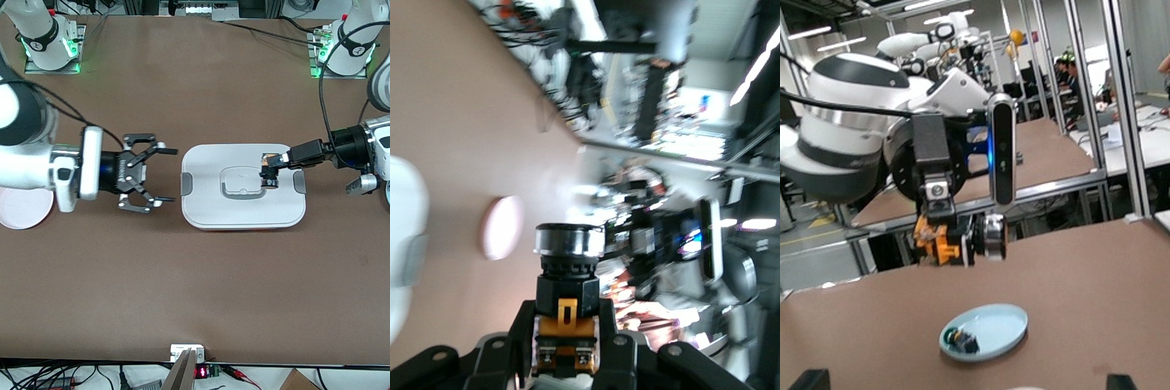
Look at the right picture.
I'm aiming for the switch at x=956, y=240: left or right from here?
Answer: left
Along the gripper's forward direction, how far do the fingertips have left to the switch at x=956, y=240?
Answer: 30.8 centimeters
